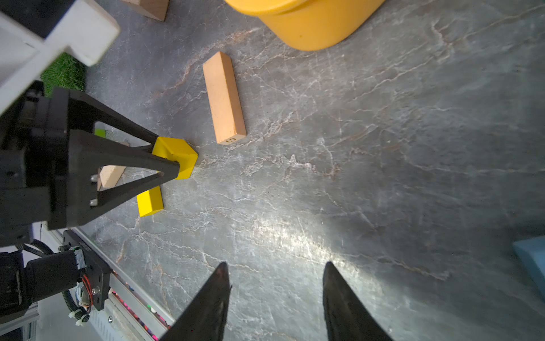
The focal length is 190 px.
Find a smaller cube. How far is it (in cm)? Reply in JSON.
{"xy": [150, 199], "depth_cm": 22.6}
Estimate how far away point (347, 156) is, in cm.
13.1
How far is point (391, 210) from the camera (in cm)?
11.8
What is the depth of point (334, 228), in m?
0.135
